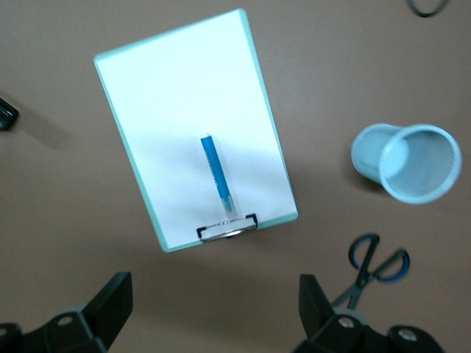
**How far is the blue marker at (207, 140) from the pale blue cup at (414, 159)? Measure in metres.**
0.286 m

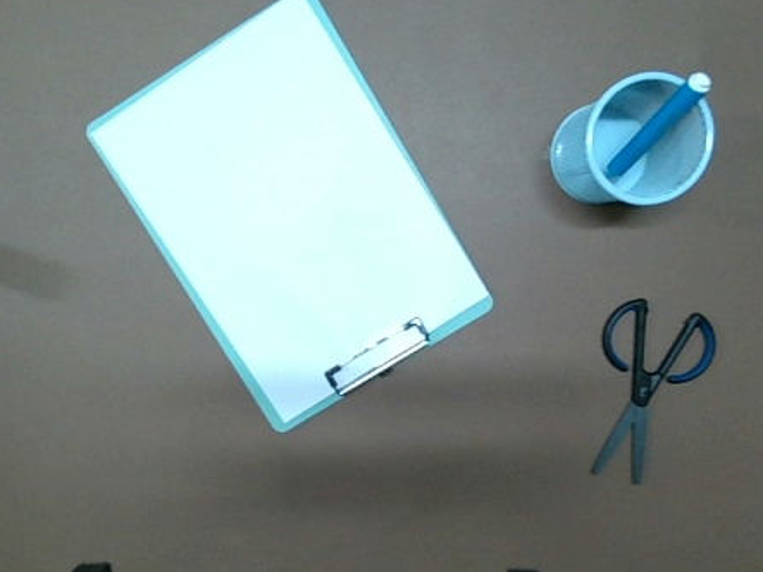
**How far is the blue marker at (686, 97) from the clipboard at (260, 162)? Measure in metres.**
0.324 m

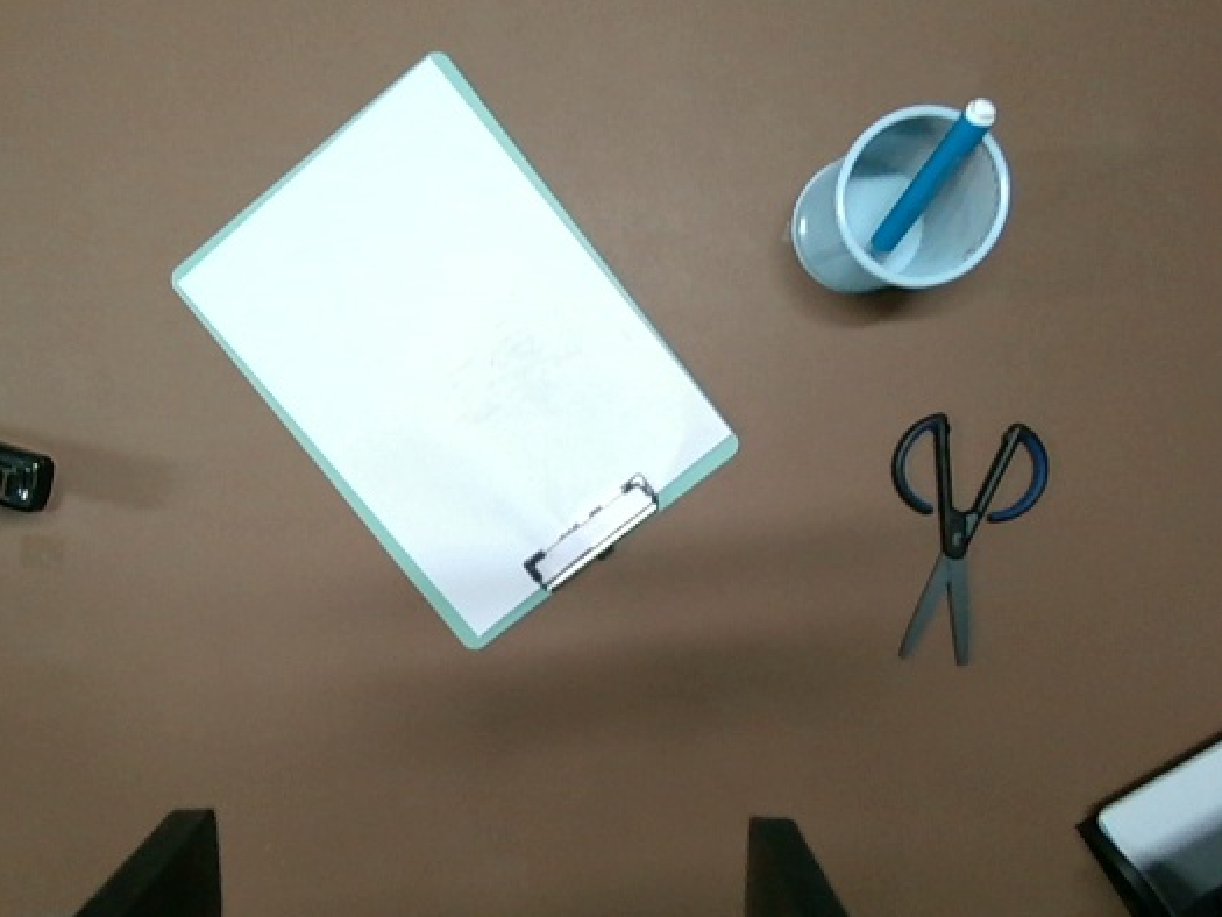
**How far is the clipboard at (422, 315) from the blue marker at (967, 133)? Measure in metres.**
0.318 m

